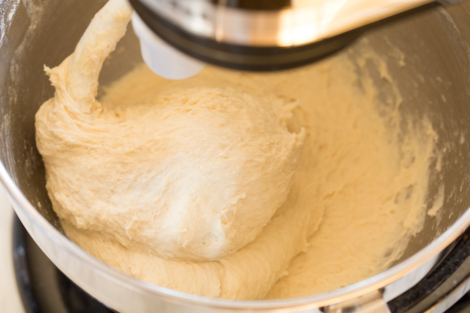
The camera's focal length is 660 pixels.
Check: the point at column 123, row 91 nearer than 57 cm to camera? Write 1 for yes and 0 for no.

1

